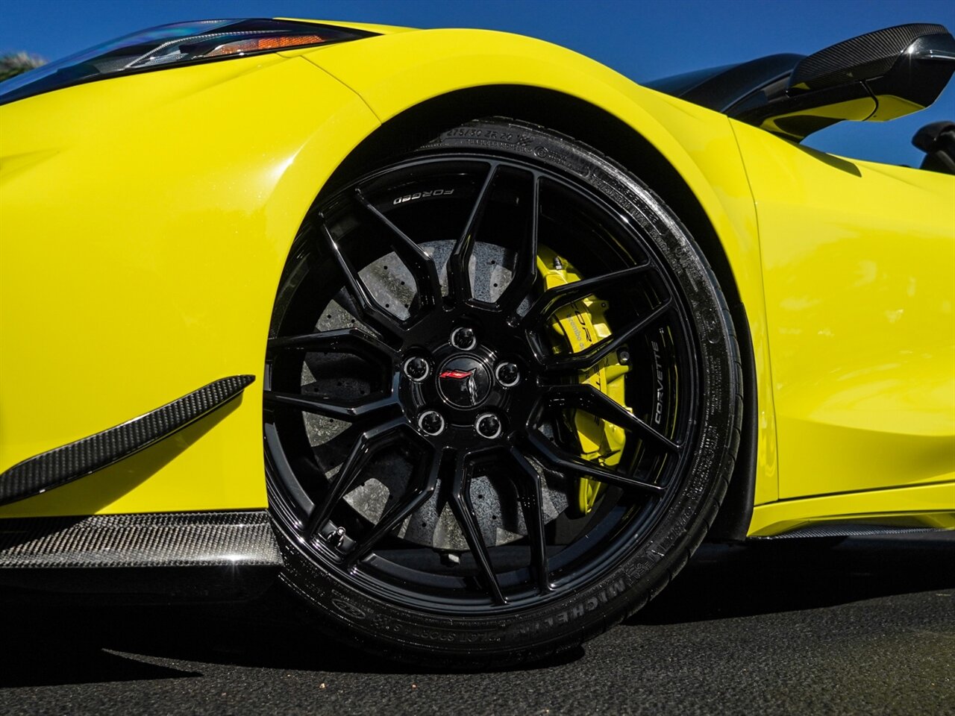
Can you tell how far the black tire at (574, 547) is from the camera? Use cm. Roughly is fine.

Approx. 179 cm.

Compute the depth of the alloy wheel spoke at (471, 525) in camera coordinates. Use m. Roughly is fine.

Approx. 1.71 m.

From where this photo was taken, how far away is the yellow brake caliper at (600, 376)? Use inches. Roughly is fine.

Approx. 72 in.

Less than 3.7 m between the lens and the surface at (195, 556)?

Yes.

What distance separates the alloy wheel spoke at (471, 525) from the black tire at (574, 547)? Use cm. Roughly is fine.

Approx. 15 cm.

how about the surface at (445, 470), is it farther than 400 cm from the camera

No.

